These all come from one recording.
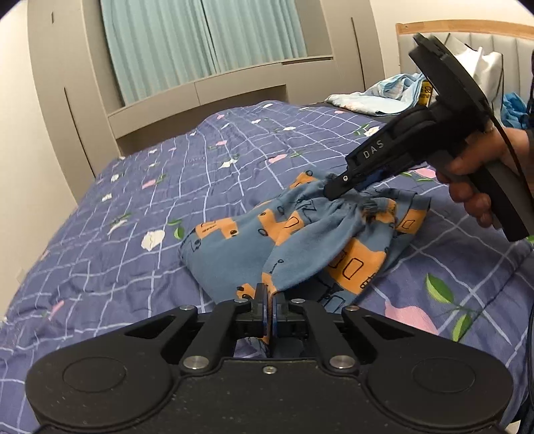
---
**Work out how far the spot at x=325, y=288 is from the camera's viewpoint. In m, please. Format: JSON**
{"value_m": 0.175}

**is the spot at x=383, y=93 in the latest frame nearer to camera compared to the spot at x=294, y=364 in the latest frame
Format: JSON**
{"value": false}

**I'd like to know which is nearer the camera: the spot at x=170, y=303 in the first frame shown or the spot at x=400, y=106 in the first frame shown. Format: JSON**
{"value": "spot at x=170, y=303 in the first frame shown"}

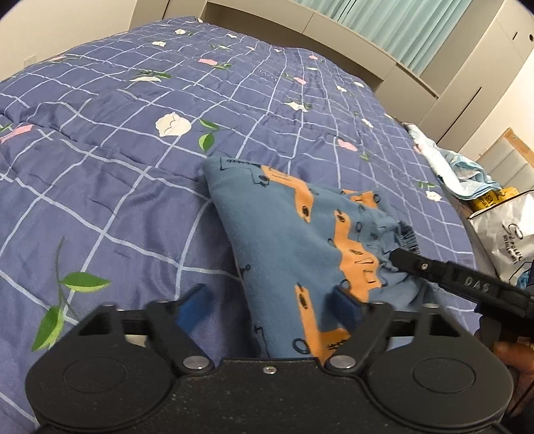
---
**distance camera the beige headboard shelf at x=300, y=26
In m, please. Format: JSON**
{"value_m": 1.209}

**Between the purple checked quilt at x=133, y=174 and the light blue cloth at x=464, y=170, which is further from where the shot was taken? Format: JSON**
{"value": "light blue cloth"}

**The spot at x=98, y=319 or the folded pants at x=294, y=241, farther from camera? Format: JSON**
{"value": "folded pants at x=294, y=241"}

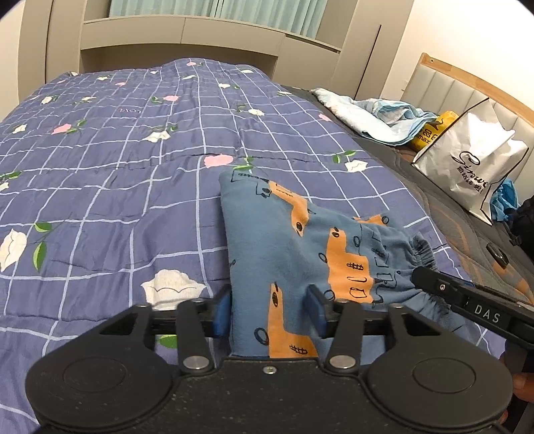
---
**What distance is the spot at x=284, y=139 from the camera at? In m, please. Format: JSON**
{"value_m": 0.436}

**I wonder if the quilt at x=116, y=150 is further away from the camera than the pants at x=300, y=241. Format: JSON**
{"value": true}

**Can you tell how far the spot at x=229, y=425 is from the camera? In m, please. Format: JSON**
{"value_m": 0.039}

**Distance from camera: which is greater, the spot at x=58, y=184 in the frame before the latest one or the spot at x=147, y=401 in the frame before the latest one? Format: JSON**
{"value": "spot at x=58, y=184 in the frame before the latest one"}

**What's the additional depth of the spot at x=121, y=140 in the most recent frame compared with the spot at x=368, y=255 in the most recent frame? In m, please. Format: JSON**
{"value_m": 0.127}

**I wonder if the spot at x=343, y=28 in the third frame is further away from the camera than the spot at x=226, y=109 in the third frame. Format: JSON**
{"value": true}

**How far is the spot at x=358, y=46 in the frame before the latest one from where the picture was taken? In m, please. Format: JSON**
{"value_m": 1.266}

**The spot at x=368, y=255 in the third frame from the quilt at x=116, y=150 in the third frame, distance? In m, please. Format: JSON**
{"value_m": 0.365}

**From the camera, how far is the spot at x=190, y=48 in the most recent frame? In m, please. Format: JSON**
{"value_m": 1.258}

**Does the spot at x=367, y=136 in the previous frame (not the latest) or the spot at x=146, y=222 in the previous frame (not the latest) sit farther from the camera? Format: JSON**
{"value": "spot at x=367, y=136 in the previous frame (not the latest)"}

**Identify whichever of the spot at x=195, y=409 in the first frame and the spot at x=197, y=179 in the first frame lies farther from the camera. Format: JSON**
{"value": "spot at x=197, y=179 in the first frame"}

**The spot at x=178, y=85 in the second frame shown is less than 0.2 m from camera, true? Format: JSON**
{"value": false}

